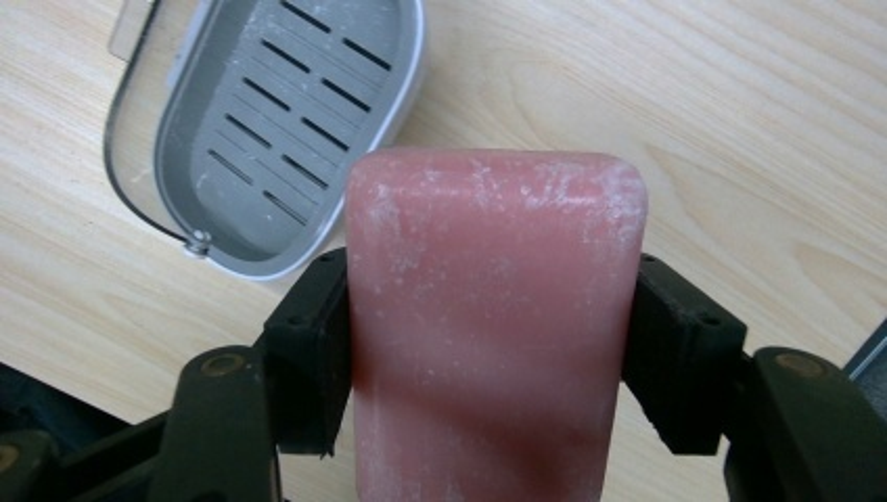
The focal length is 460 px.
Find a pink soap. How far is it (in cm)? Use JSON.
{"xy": [494, 235], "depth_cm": 7.4}
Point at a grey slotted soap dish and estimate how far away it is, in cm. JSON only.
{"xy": [281, 78], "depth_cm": 17.6}
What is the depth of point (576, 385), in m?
0.080
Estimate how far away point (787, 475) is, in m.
0.054
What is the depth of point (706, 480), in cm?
24.1
